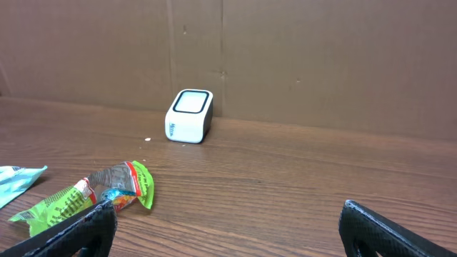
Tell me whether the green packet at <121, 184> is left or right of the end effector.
Left
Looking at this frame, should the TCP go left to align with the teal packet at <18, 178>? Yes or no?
Yes
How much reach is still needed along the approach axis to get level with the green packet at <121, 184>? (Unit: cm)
Approximately 19.5 centimeters
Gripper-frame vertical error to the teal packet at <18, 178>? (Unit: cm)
Down: 15.5 centimeters
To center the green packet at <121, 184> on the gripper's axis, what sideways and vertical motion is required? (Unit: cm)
Left: 15.2 centimeters and down: 14.1 centimeters
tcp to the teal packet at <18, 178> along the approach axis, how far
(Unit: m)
Approximately 0.227 meters
